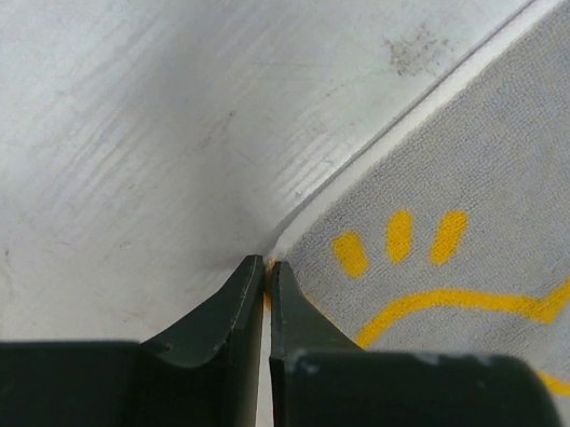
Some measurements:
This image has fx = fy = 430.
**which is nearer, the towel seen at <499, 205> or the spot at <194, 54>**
Should be the spot at <194, 54>.

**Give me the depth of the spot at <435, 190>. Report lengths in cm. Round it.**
Estimated at 15 cm.

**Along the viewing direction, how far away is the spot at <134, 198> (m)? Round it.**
That's 0.14 m.

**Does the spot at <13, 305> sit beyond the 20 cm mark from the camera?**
no

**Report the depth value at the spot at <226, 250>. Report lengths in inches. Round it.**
Estimated at 6 in.

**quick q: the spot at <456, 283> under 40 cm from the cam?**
yes

